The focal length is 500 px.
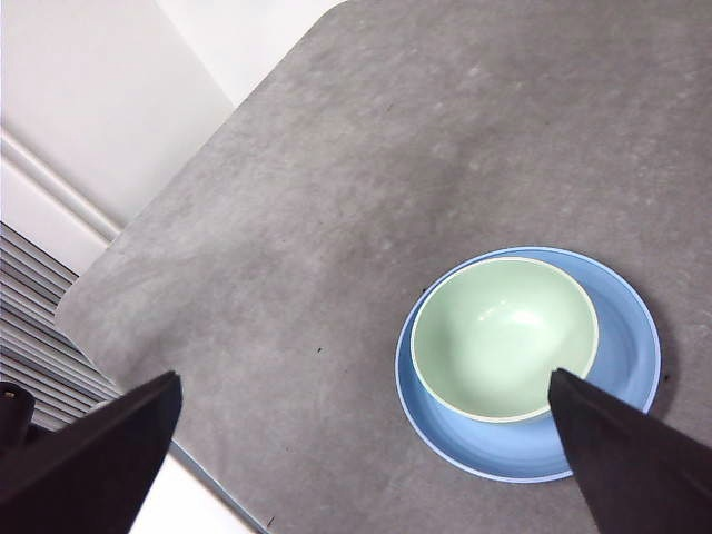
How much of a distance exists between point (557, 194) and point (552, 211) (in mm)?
22

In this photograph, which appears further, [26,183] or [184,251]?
[26,183]

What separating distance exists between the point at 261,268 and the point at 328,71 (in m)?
0.398

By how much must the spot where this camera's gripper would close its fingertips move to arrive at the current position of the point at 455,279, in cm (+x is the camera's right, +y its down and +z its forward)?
(7.5, -1.8, 29.9)

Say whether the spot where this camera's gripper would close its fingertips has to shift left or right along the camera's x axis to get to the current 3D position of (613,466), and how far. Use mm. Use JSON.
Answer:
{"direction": "right", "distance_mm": 46}

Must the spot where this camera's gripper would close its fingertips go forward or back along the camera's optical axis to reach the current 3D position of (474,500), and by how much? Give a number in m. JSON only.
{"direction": "forward", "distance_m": 0.244}

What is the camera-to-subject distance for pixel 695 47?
530 mm

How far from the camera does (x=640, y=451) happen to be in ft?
0.286

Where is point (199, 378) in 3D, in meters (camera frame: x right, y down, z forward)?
(-0.179, 0.123, 0.546)

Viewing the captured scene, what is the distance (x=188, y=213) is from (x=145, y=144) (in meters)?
0.708

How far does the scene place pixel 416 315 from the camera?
0.454m

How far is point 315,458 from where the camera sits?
1.431 feet

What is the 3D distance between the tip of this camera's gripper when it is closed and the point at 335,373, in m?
0.364

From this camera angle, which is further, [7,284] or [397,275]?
[7,284]

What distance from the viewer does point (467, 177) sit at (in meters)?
0.557

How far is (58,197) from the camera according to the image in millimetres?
1280

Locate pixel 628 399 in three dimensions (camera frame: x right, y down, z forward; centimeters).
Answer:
(18.7, 9.6, 35.8)

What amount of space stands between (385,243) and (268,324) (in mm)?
157

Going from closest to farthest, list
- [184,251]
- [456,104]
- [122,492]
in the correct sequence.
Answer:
[122,492]
[456,104]
[184,251]

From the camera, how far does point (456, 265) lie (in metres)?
0.496

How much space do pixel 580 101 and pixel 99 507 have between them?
587mm

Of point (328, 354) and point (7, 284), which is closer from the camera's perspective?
point (328, 354)

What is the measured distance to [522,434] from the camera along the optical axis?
37.6 cm

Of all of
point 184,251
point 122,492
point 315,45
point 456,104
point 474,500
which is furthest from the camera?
point 315,45

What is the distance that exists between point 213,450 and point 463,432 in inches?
9.70

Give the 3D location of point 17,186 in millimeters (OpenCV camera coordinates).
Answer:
(-837, -191, 1212)

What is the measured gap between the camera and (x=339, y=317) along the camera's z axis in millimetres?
516
